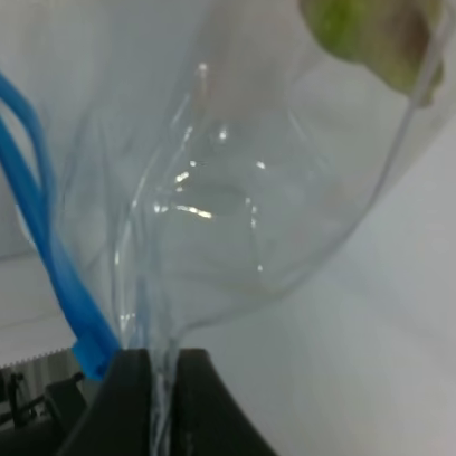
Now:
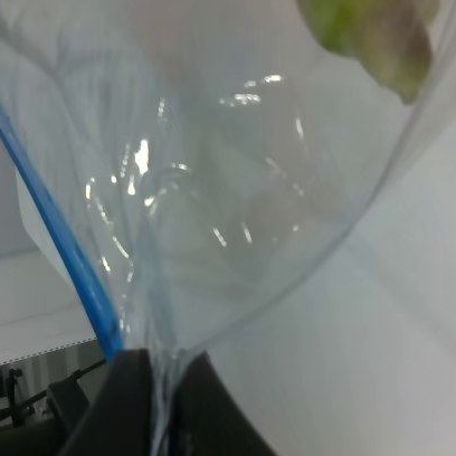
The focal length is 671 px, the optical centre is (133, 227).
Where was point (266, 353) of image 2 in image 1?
[256, 349]
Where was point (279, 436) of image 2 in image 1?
[270, 430]
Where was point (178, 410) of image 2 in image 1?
on the gripper
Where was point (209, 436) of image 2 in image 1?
on the gripper
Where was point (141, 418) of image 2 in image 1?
on the gripper
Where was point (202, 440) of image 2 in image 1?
on the gripper
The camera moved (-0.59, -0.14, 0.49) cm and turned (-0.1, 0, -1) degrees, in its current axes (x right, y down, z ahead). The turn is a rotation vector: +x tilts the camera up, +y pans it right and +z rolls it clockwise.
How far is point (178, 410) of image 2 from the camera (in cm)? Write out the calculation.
Same point in image 1: it moves with the camera, so can't triangulate
Depth by eye ≈ 9.7 cm
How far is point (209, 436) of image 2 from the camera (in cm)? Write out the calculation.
Same point in image 1: it moves with the camera, so can't triangulate
Depth by eye ≈ 8.8 cm
